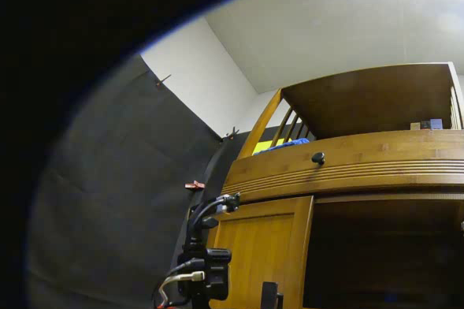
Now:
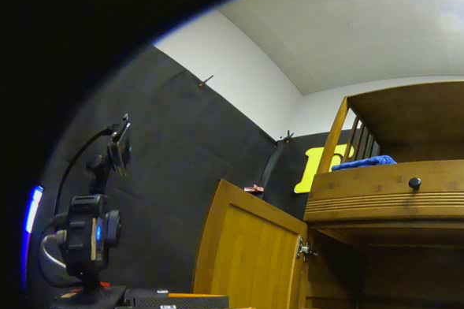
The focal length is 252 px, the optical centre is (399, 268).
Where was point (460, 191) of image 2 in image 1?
[365, 162]
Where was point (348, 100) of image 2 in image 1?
[282, 91]
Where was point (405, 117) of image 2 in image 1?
[338, 105]
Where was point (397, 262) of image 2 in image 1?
[322, 251]
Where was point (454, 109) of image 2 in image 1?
[387, 95]
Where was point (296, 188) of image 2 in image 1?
hidden
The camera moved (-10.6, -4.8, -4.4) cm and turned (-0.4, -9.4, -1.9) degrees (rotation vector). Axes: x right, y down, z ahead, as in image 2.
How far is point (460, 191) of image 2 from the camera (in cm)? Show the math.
In image 1: (365, 162)
Lens distortion: too large to triangulate
Depth ≈ 46.7 cm
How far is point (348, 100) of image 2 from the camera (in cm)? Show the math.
In image 1: (282, 91)
Lens distortion: too large to triangulate
Depth ≈ 72.4 cm
